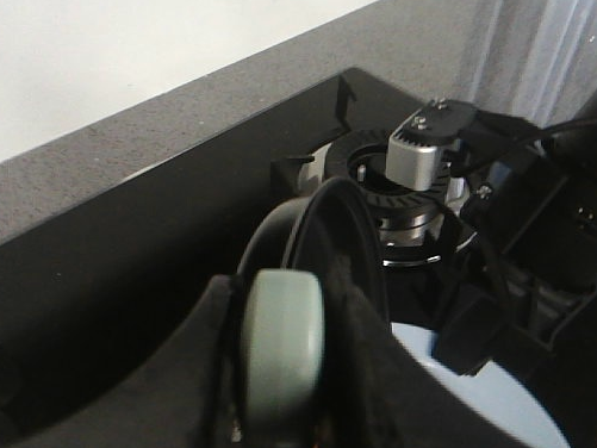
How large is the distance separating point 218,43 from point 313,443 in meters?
0.613

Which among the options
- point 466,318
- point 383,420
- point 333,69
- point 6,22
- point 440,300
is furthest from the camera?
point 333,69

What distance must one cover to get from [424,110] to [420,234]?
0.200 metres

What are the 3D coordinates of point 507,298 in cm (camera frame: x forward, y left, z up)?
(26.2, -9.2, -3.3)

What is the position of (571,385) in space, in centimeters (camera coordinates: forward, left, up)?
(40.6, -18.3, -10.8)

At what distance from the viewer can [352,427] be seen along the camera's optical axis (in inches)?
3.37

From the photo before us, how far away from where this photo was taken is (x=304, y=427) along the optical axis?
99 millimetres

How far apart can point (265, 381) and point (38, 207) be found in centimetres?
46.7

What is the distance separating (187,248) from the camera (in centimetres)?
47.4

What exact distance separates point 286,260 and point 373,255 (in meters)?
0.087

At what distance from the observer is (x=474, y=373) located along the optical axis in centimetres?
34.1

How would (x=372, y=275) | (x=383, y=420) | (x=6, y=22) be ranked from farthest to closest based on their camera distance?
(x=6, y=22) > (x=372, y=275) > (x=383, y=420)

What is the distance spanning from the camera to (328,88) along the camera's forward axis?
657mm

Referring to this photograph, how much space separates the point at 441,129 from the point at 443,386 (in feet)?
0.666

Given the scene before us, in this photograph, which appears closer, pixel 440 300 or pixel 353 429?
pixel 353 429

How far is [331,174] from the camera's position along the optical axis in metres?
0.495

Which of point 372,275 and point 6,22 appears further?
point 6,22

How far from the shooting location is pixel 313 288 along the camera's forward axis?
10.7 cm

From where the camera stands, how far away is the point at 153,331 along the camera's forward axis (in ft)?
1.348

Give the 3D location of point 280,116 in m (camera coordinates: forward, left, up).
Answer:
(0.616, 0.019, 0.115)

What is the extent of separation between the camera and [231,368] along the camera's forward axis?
0.324 feet

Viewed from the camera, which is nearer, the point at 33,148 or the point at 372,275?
the point at 372,275
